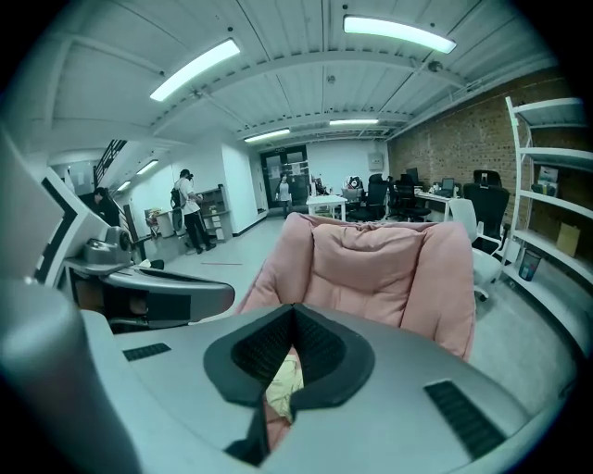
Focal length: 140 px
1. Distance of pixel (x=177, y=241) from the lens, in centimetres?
310.5
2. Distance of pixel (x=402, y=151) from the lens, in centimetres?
332.7
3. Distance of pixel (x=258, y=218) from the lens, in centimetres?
460.5
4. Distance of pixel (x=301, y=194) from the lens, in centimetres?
534.2
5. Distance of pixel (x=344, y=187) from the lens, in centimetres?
366.7
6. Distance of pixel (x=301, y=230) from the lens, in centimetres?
54.4
